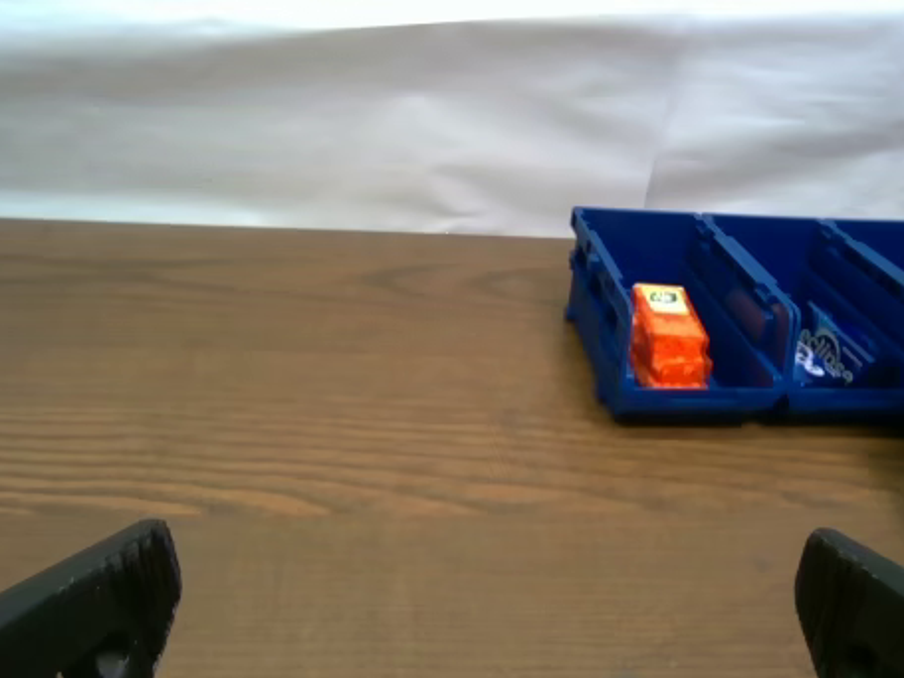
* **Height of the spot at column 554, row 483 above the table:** 0 millimeters
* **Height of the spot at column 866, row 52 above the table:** 187 millimeters
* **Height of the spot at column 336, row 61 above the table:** 152 millimeters
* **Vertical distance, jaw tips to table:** 170 millimeters
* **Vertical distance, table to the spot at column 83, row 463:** 0 millimeters
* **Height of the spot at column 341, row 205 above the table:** 24 millimeters
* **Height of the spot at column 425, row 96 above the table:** 128 millimeters
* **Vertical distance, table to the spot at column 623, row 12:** 204 millimeters
